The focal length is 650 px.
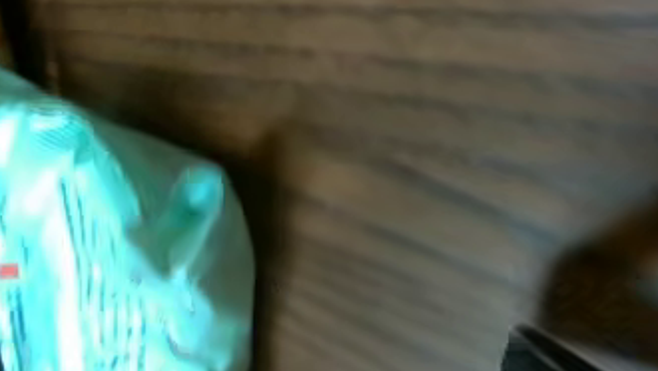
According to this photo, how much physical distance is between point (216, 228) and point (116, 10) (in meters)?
0.053

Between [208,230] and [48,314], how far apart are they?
0.045 metres

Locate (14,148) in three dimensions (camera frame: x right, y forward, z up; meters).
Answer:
(-0.060, 0.117, 0.007)

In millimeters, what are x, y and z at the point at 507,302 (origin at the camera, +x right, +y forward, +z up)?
(28, 111, -19)

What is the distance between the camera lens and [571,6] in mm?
87

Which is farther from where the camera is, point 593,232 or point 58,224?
point 58,224

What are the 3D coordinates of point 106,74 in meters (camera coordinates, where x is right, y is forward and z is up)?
(-0.051, 0.142, 0.025)

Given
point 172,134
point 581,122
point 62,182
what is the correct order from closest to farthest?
point 581,122 → point 62,182 → point 172,134

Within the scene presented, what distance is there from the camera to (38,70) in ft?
0.513

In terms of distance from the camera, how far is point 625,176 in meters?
0.093

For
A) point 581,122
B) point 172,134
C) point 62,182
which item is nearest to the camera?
point 581,122

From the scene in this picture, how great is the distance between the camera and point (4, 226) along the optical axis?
127 millimetres

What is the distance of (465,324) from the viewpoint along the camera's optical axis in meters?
0.117

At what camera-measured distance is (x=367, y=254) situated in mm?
122

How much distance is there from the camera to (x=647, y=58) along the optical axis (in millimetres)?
85

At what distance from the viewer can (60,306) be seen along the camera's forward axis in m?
0.131

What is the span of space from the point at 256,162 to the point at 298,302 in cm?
3.1

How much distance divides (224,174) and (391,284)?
0.040m

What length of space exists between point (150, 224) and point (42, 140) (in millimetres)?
25

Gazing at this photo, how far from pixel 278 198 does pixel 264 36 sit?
32mm

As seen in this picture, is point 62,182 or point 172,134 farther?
point 172,134

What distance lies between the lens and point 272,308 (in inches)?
5.63
